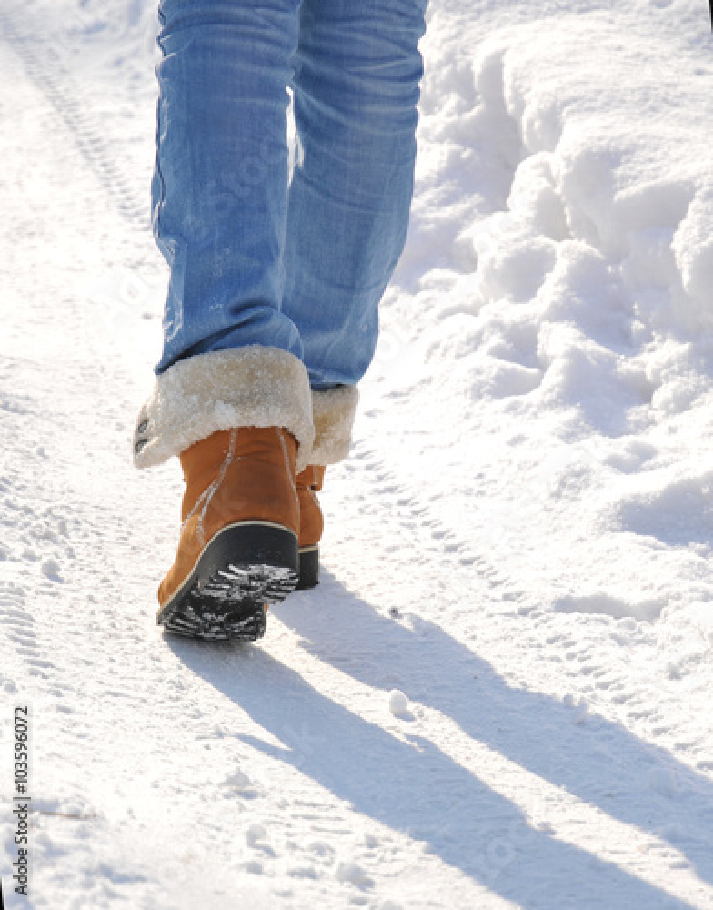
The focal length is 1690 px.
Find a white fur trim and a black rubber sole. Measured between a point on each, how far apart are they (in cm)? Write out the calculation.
White fur trim: pixel (224, 401), depth: about 164.2 cm
Black rubber sole: pixel (235, 585), depth: about 163.2 cm
Difference across the image: about 17.8 cm
Depth difference = 164.2 - 163.2 = 1.0 cm
Straight-line distance = sqrt(difference across the image^2 + depth difference^2) = sqrt(17.8^2 + 1.0^2) = 17.8 cm
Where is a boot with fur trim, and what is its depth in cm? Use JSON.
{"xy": [230, 485], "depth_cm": 162.9}
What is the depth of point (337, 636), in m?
1.860
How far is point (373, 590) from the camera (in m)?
1.989
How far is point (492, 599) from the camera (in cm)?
197.4
